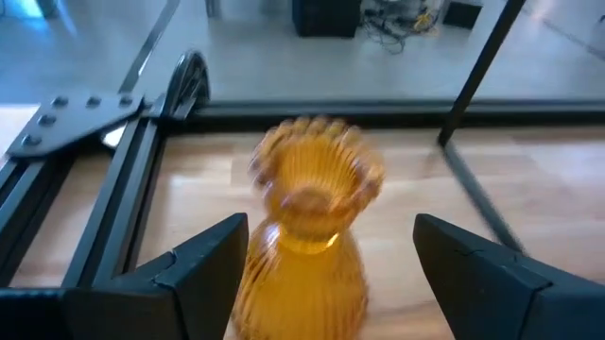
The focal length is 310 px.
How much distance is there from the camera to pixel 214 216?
17.0 centimetres

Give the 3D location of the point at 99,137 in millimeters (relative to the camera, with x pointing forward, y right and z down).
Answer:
(186, -126, -22)

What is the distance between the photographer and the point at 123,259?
0.138m

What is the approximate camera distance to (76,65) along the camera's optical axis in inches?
70.39

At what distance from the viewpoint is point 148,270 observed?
65 mm

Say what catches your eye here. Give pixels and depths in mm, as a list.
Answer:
- amber holder (307,227): 84 mm

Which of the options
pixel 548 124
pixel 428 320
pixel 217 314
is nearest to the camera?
pixel 217 314

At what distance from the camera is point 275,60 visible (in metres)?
2.061

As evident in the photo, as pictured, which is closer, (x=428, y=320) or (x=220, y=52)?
(x=428, y=320)

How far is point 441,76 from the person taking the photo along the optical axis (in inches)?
80.75

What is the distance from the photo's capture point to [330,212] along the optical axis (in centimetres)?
8.2

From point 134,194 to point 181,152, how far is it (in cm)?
5.3

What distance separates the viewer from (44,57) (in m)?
1.825

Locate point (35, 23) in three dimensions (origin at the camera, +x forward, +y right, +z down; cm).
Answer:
(211.6, -188.0, -104.4)

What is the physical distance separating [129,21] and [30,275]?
8.844 feet

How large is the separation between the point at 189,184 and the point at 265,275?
0.097 metres

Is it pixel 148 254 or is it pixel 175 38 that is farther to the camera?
pixel 175 38

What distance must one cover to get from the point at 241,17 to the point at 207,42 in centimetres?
51.3
